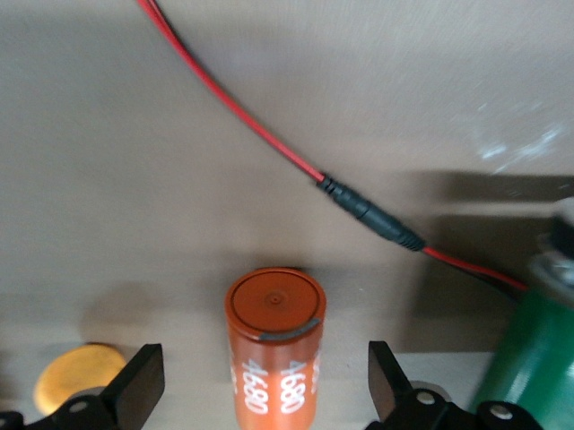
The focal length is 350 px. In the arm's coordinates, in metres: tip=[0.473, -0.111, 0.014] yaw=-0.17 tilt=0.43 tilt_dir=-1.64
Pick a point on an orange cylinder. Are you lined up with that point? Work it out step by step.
Orange cylinder: pixel (273, 355)
Going straight down, the gripper lands at: (268, 350)
Gap right in the picture ≈ 0.003 m
Gap up in the picture ≈ 0.019 m
Picture right, in the arm's axes = (cos(yaw), sin(yaw)) = (cos(-0.17), sin(-0.17)) = (0.986, -0.169)
Picture up, in the arm's axes = (-sin(yaw), cos(yaw)) = (0.169, 0.986)
Move = gap right · picture right + gap up · picture up = 0.003 · (0.986, -0.169) + 0.019 · (0.169, 0.986) = (0.006, 0.018) m
New position = tip + move = (0.473, -0.111) + (0.006, 0.018) = (0.479, -0.093) m
Distance to move = √(0.006² + 0.018²) = 0.019 m
Lined up (within 0.02 m)? 0.019 < 0.02, so yes
